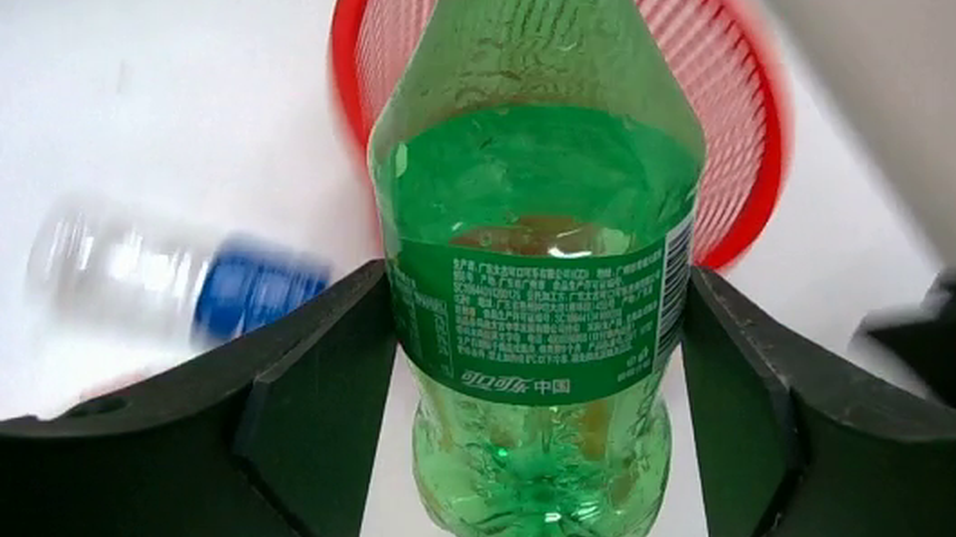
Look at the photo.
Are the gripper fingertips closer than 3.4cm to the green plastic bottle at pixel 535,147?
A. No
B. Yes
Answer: A. No
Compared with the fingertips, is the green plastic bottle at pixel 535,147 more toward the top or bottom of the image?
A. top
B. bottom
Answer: A. top
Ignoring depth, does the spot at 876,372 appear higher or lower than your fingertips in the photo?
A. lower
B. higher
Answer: A. lower
